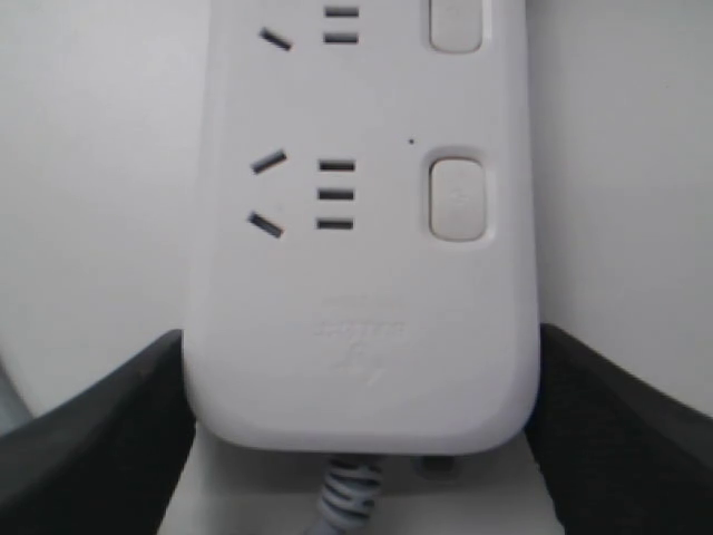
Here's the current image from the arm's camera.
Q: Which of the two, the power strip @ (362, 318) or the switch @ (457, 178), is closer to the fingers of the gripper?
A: the power strip
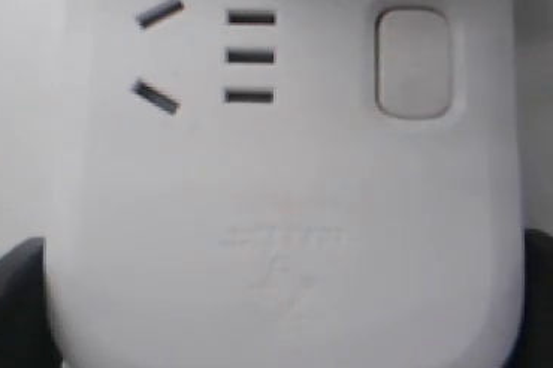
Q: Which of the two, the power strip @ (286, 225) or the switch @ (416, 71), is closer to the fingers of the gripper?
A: the power strip
